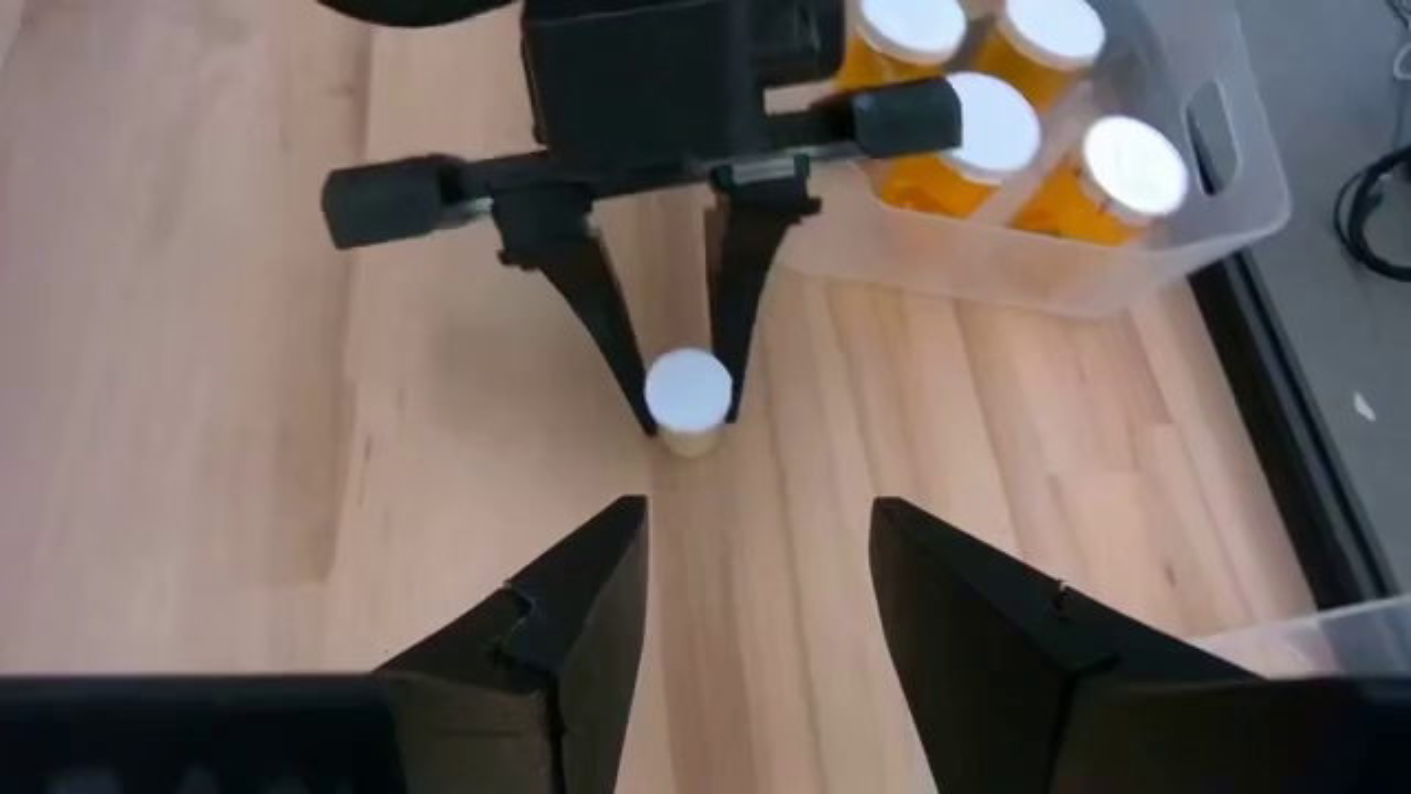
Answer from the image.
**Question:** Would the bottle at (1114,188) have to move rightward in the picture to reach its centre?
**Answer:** No

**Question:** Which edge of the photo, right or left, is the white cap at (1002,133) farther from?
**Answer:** Left

